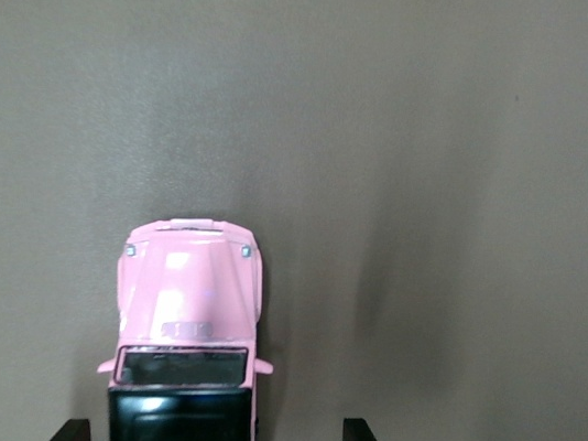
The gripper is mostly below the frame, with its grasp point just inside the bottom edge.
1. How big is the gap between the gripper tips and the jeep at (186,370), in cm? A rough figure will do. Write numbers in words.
Four centimetres.
